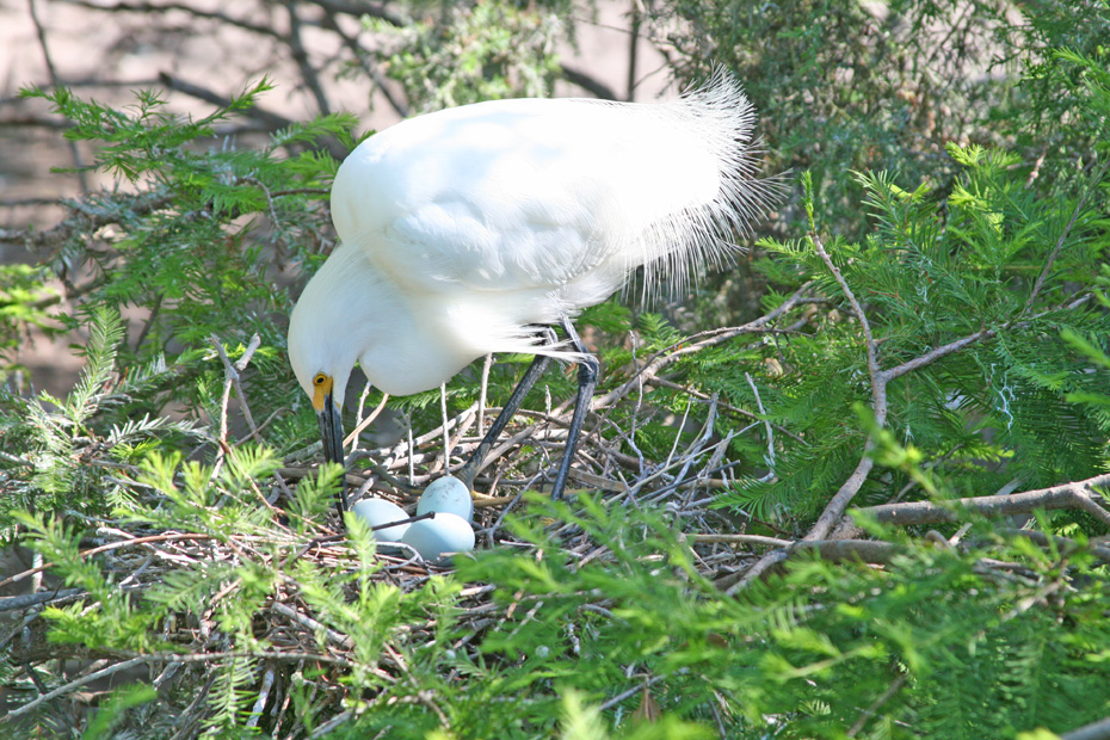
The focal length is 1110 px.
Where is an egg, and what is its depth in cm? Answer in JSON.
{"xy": [439, 536], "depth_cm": 58.0}
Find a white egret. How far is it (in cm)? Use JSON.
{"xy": [515, 238], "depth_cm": 64.4}
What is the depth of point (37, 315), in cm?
90.0
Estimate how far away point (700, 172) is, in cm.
73.3
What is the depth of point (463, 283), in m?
0.649
